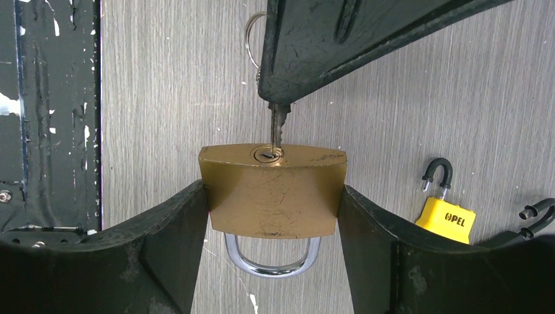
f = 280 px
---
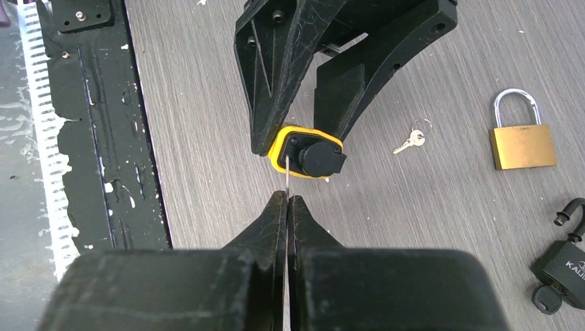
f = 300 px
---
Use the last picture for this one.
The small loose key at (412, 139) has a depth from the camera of 36.2 cm.
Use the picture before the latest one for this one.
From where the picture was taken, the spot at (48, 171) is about 25.7 cm away.
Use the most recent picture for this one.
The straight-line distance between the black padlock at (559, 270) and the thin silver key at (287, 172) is 33.8 cm.
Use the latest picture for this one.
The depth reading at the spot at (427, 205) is 35.2 cm.
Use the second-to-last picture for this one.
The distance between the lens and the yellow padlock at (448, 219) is 28.0 cm.
